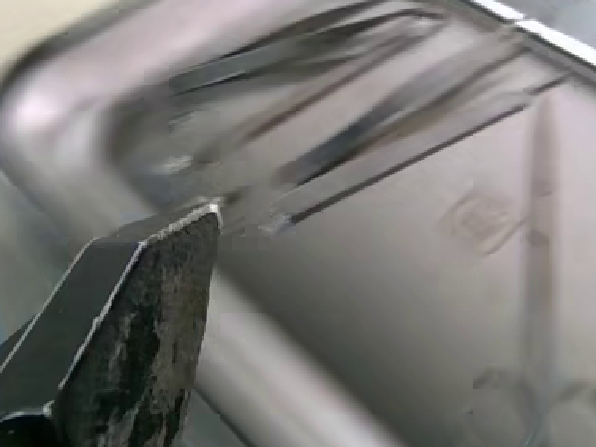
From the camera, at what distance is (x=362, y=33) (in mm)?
237

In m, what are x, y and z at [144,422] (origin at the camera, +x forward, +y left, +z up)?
(0.074, 0.017, -0.022)

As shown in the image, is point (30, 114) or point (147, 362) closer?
point (147, 362)

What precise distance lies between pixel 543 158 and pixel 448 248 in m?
0.051

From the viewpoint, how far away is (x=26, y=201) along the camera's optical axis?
0.191m

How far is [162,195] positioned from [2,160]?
0.048 m

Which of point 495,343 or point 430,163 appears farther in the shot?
point 430,163

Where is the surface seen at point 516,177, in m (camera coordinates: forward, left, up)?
(0.200, -0.073, 0.015)

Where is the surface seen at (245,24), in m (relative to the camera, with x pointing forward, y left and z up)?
(0.238, 0.020, 0.077)

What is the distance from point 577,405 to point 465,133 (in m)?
0.096

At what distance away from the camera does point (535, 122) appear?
0.212 meters

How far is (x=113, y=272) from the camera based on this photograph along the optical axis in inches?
2.78

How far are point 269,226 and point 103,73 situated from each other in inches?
3.27

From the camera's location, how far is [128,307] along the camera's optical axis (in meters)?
0.070

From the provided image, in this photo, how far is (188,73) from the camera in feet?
0.751

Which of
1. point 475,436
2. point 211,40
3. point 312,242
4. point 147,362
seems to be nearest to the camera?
point 147,362

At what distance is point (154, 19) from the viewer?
0.230m

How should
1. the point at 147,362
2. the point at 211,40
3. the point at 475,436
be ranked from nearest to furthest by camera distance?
the point at 147,362 < the point at 475,436 < the point at 211,40

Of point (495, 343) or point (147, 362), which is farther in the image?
point (495, 343)

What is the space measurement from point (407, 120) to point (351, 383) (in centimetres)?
9.5

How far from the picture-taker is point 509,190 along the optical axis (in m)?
0.198

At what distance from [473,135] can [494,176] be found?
18 mm

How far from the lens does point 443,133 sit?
0.690 feet
